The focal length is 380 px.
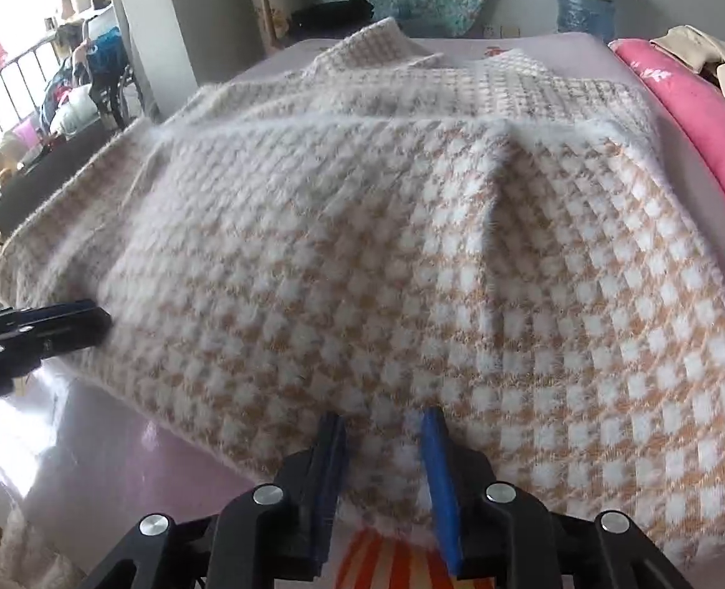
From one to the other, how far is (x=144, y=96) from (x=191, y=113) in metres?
1.66

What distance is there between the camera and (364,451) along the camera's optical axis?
11.4cm

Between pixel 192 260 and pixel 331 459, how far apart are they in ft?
0.38

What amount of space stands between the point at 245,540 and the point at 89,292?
0.648ft

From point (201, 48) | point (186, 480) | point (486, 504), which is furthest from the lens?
point (201, 48)

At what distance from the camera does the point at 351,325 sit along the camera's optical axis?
136mm

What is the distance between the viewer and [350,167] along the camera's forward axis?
0.580 ft

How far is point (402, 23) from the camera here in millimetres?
1436

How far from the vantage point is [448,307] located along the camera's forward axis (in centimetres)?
13.7

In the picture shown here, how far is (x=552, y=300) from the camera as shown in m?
0.13

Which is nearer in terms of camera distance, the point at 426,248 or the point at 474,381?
the point at 474,381

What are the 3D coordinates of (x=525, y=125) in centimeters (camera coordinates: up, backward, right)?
(8.9, -17.2, 8.2)

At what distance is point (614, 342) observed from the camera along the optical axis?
0.11 metres

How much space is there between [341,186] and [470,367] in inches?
3.90

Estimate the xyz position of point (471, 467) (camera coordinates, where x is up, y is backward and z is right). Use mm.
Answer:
(-42, -85, 27)

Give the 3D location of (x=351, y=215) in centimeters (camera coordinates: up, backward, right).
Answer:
(3.4, -16.0, -0.5)

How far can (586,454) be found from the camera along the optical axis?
0.10m

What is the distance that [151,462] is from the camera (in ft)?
0.45

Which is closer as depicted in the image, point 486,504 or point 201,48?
point 486,504

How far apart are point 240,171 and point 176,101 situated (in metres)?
1.68

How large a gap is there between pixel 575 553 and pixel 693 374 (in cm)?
8.1

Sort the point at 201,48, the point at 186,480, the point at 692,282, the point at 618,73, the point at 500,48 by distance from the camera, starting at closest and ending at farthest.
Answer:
the point at 692,282, the point at 186,480, the point at 618,73, the point at 500,48, the point at 201,48

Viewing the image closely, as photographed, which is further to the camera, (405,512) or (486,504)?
(405,512)
